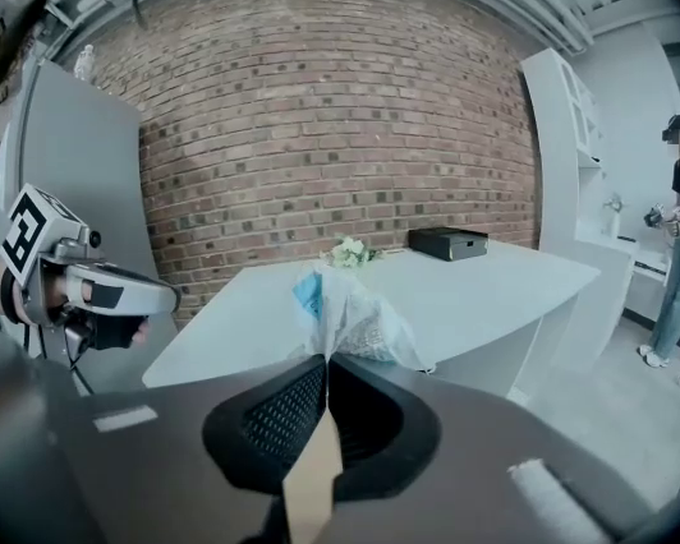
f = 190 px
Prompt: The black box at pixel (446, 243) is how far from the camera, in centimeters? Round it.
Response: I'd estimate 60 centimeters.

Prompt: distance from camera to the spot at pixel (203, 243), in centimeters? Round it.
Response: The depth is 70 centimeters.

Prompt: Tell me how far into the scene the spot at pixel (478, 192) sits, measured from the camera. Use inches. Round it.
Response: 33 inches or so.

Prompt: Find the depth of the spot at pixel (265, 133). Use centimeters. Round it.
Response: Roughly 61 centimeters from the viewpoint.

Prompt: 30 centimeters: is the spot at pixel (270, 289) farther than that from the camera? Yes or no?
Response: yes

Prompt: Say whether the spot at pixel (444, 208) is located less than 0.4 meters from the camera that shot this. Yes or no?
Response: no

